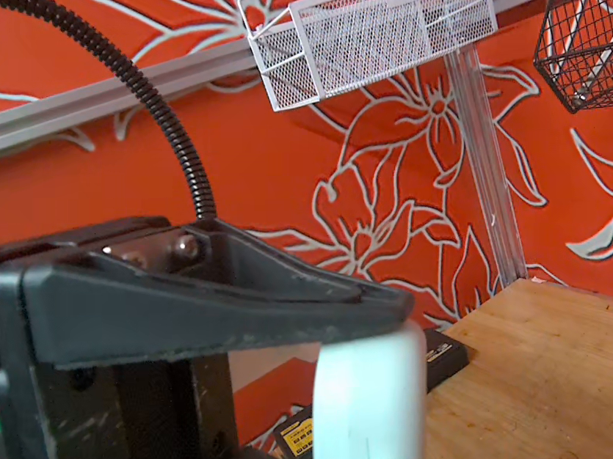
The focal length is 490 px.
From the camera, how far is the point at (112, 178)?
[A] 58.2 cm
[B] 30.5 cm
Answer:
[A]
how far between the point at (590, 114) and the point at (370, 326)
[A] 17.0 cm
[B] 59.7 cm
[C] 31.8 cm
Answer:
[B]
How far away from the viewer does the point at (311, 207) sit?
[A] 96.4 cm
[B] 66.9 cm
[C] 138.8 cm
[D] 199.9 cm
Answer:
[B]
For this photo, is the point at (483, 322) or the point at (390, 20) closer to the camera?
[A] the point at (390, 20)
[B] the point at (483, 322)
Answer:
[A]
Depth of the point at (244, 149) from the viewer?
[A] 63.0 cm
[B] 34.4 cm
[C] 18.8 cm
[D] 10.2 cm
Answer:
[A]
